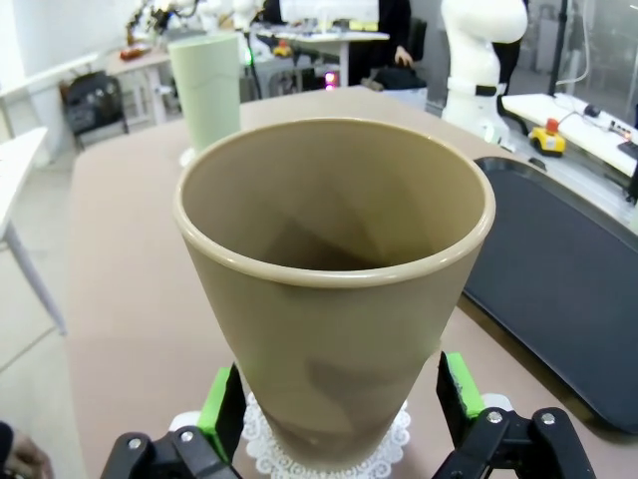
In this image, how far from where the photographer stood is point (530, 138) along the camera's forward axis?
2.863 feet

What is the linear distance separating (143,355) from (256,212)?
165 mm

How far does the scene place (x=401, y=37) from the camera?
7.323 ft

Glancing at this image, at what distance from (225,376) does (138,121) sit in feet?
10.582

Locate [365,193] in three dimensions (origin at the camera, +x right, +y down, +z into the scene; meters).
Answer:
(0.018, -0.020, 0.136)

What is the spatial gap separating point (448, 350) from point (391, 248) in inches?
5.00

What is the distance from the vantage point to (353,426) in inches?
4.37

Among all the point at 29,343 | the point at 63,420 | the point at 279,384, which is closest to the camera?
the point at 279,384

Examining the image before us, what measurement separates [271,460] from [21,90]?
11.611 ft

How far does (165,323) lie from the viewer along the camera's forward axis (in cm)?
25.0

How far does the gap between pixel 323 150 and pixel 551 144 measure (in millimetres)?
949

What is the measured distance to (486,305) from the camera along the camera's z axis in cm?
25.6

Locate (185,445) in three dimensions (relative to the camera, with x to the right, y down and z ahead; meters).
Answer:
(-0.036, 0.054, 0.085)

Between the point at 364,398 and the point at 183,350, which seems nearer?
the point at 364,398

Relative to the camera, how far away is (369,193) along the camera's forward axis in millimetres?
136

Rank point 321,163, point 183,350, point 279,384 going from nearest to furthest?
point 279,384
point 321,163
point 183,350

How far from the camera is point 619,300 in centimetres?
25.0

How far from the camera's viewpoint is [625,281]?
268 mm

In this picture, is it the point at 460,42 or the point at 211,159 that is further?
the point at 460,42

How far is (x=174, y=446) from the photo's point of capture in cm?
8.6

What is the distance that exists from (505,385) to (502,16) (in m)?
0.627

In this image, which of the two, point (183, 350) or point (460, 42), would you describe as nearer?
point (183, 350)

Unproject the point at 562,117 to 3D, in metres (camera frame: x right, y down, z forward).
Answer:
(0.769, -0.404, 0.910)
